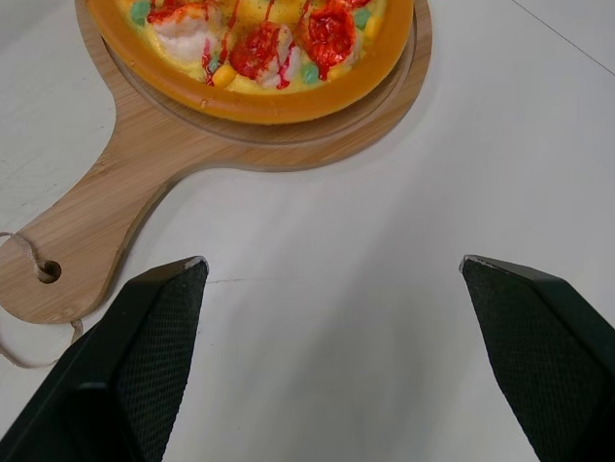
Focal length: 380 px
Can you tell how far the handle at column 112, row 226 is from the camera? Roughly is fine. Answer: Roughly 17 centimetres
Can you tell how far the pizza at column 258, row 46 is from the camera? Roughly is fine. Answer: Roughly 17 centimetres
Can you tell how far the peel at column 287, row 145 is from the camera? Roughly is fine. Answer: Roughly 19 centimetres
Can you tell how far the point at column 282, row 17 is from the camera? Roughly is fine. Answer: Roughly 19 centimetres
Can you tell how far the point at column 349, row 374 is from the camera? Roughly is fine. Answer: Roughly 18 centimetres
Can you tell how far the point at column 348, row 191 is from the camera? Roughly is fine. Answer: Roughly 20 centimetres
